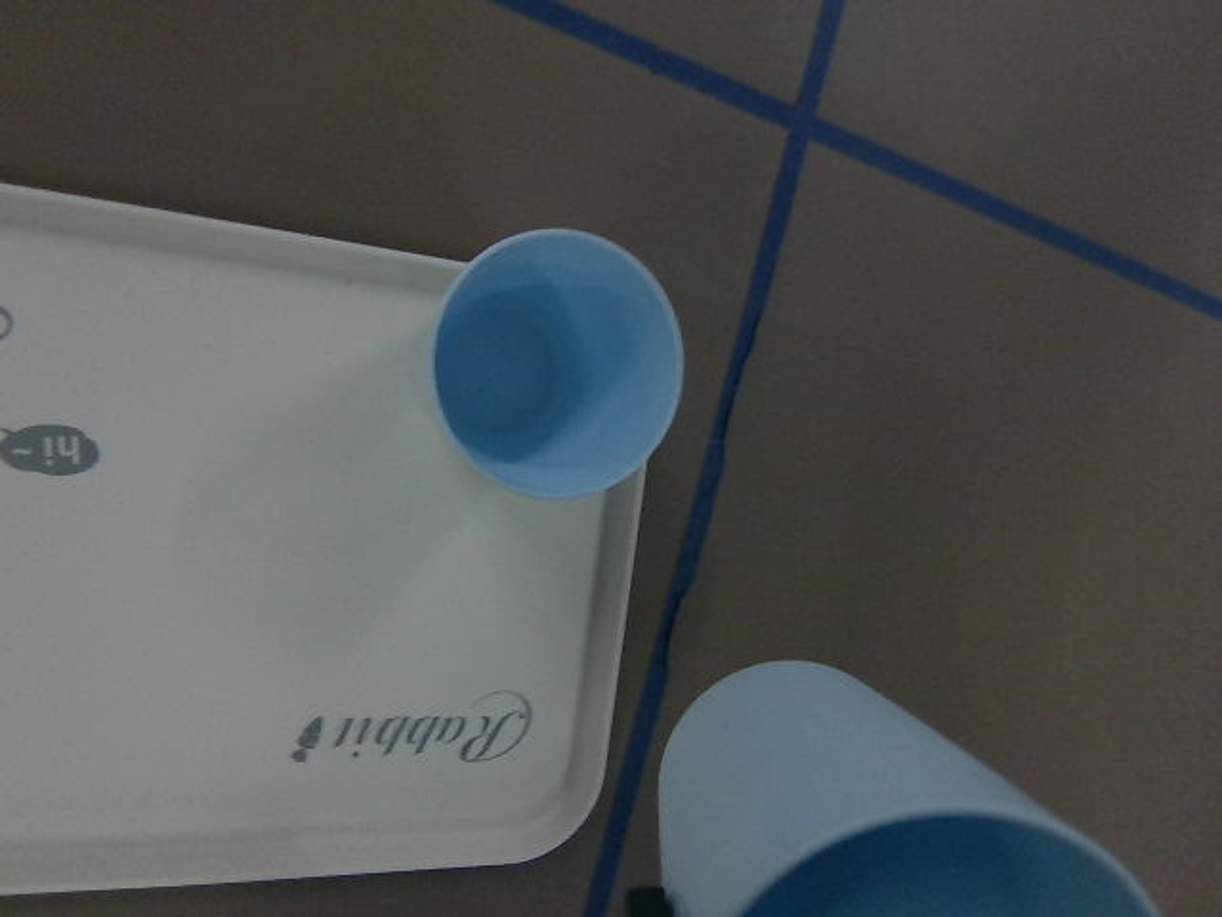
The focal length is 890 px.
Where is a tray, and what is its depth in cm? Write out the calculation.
Position in the image: (302, 650)
Edges: (321, 239), (321, 874)
Size in the image = 874 - 239 = 635 px
Real size ~ 22.9 cm
Depth = focal length * real size / size in the image = 890 * 22.9 / 635 = 32.1 cm
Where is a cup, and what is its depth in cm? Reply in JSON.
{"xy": [558, 348], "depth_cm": 33.4}
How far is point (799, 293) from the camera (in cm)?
37.9
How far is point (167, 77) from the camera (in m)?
0.291
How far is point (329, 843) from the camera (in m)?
0.327
